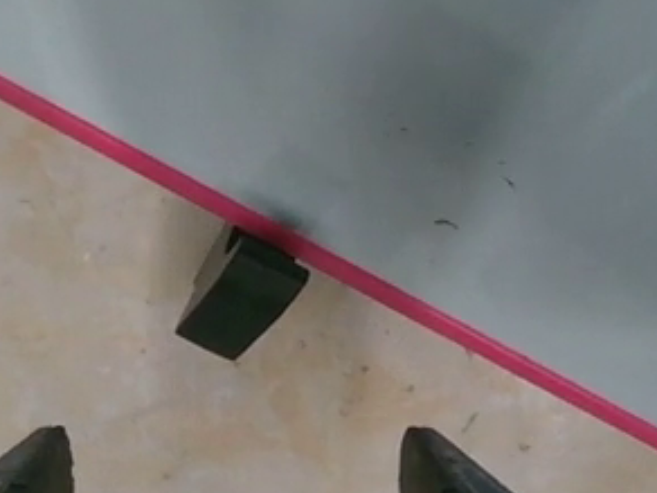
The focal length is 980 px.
the depth at the spot at pixel column 617, row 97, in cm? Tell me briefly.
That's 12.0cm.
Depth estimate for the spot at pixel column 266, row 442, please. Give it in cm. Tell me briefly.
I'd estimate 21.3cm.
How far does the spot at pixel column 280, row 323 lie from the point of view of this shot, in cm? Tell me briefly.
The depth is 20.5cm.
Tell me the depth offset from the spot at pixel column 113, row 41 to the spot at pixel column 39, row 352. Give it in cm. Tell me briefly.
Roughly 6.4cm farther from the camera.
